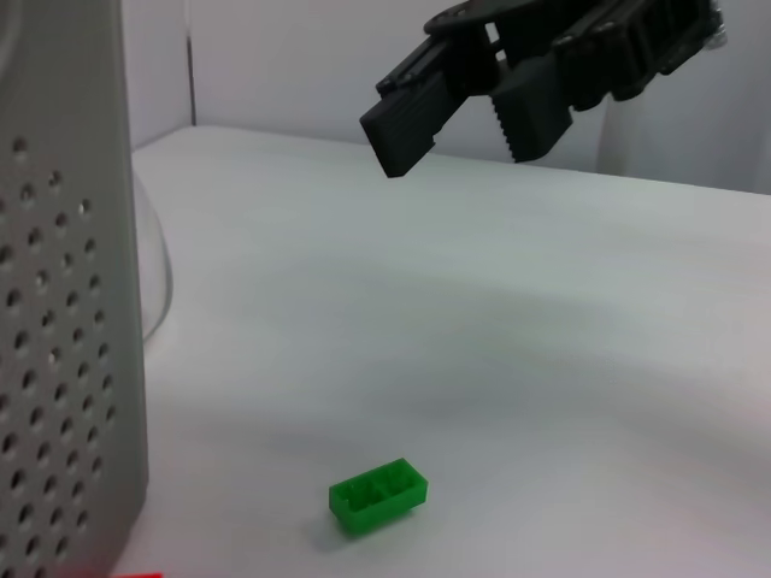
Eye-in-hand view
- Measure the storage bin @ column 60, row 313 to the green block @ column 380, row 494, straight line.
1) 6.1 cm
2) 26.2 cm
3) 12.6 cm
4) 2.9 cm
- 3) 12.6 cm
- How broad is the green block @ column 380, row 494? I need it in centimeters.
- 1.9 cm
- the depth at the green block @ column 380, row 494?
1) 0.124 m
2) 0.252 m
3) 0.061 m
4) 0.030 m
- 2) 0.252 m
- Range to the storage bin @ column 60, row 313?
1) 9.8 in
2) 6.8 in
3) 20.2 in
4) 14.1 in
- 2) 6.8 in
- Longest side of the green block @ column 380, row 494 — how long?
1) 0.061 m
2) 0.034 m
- 2) 0.034 m
